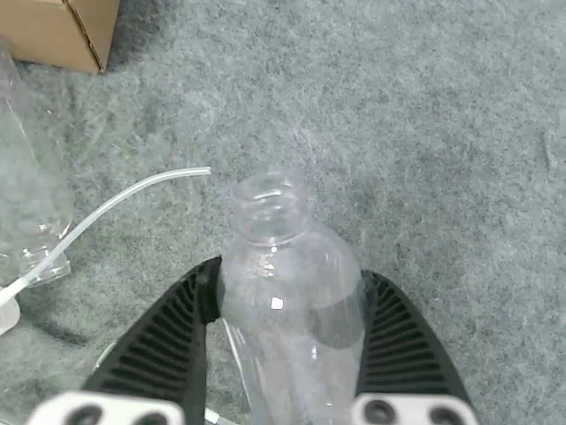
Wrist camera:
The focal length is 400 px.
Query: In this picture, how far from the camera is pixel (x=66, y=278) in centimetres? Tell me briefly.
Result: It's about 18.6 centimeters away.
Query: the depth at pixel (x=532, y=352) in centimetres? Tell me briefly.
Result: It's roughly 22.9 centimeters from the lens.
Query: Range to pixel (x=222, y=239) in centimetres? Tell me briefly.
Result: Looks like 20.4 centimeters.
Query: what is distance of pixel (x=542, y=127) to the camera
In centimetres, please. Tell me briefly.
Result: 26.0 centimeters from the camera.
